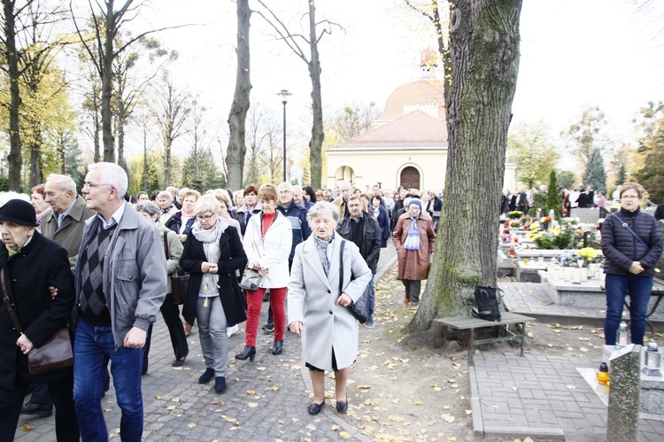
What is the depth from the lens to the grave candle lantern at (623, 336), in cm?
490.2
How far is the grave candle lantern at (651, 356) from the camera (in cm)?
425.8
